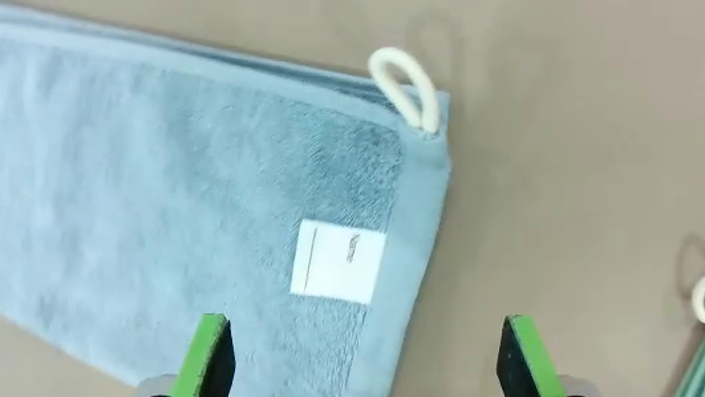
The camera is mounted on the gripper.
Q: Any idea how far the towel at (144, 183) is from the white label at (339, 258)?
A: ~3.7 inches.
Q: the white label at (339, 258) how wide
A: ~1.4 inches.
Q: Let me know the depth of the white label at (339, 258).
A: ~7.7 inches.
Q: what is distance of the towel at (144, 183) to the camera
A: ~7.8 inches.
